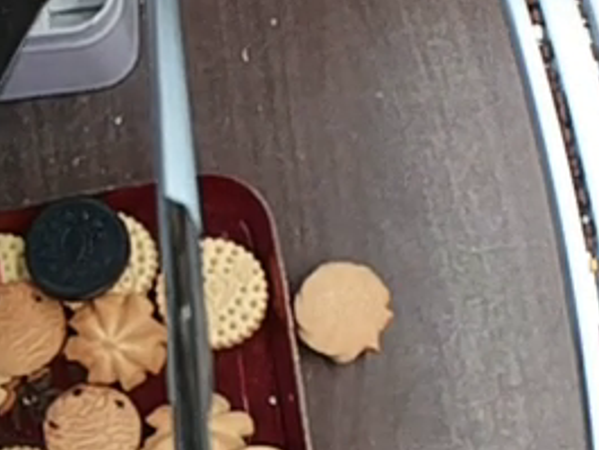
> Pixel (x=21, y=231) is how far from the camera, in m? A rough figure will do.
0.33 meters
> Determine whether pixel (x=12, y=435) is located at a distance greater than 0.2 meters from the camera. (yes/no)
yes
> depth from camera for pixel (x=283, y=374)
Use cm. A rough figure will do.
32 centimeters
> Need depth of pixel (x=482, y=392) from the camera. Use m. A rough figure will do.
0.33 meters
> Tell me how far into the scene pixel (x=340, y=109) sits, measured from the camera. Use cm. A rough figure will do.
36 centimeters
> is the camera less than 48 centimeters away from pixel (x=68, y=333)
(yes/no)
yes
